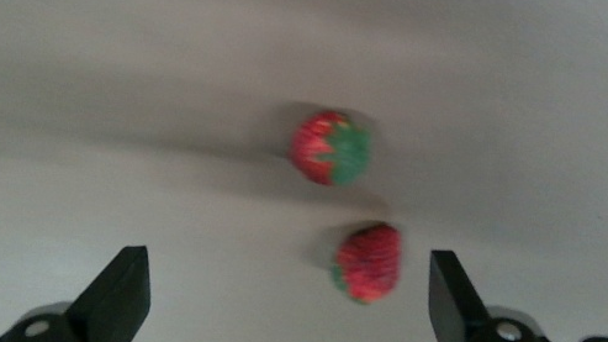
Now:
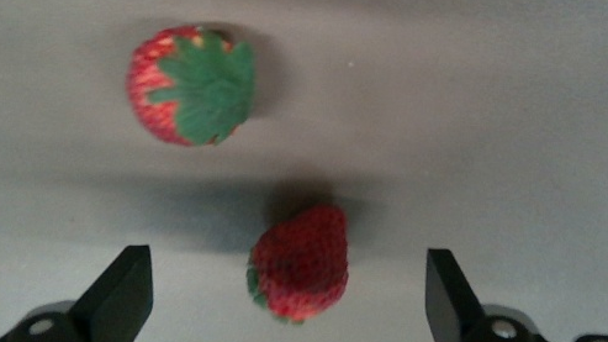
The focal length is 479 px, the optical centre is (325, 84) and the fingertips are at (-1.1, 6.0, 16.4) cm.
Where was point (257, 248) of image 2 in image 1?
[337, 253]
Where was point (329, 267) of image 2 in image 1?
[388, 267]
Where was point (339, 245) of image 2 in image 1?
[396, 252]
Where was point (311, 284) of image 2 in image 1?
[378, 278]
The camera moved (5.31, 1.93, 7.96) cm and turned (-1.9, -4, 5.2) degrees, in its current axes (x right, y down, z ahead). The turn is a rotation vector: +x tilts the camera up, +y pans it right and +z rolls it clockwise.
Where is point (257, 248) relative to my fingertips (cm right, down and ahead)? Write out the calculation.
In image 1: (337, 253)
Lens distortion: small
Without the rotation = (337, 253) rotated by (1.9, 4, -5.2) degrees = (385, 233)
Disparity in x = 385 - 257 = 128 px
Pixels from centre = 385 - 325 = 60 px
Depth = (focal length * move right - pixels from centre * move ahead) / disparity = (479 * 5.31 - 60 * 7.96) / 128 = (2543.49 - 477.6) / 128 = 2065.89 / 128 = 16.1 cm
Right of the camera = (x - centre x) * depth / focal length = (257 - 325) * 16.1 / 479 = -2.3 cm
Down from the camera = (y - centre y) * depth / focal length = (248 - 84) * 16.1 / 479 = 5.5 cm
Offset = (right, down, depth) - fingertips = (-2.3, 5.5, 16.1) - (-1.1, 6.0, 16.4) = (-1.2, -0.5, -0.3) cm
If I closed now, would that point be between the fingertips? yes
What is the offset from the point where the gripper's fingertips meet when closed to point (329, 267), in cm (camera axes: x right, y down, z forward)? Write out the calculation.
In image 1: (388, 267)
Lens distortion: small
Without the rotation = (388, 267) rotated by (1.9, 4, -5.2) degrees = (437, 243)
Disparity in x = 437 - 329 = 108 px
Pixels from centre = 437 - 325 = 112 px
Depth = (focal length * move right - pixels from centre * move ahead) / disparity = (479 * 5.31 - 112 * 7.96) / 108 = (2543.49 - 891.52) / 108 = 1651.97 / 108 = 15.3 cm
Right of the camera = (x - centre x) * depth / focal length = (329 - 325) * 15.3 / 479 = 0.1 cm
Down from the camera = (y - centre y) * depth / focal length = (267 - 84) * 15.3 / 479 = 5.8 cm
Offset = (right, down, depth) - fingertips = (0.1, 5.8, 15.3) - (-1.1, 6.0, 16.4) = (1.2, -0.2, -1.1) cm
If I closed now, would that point be between the fingertips? yes
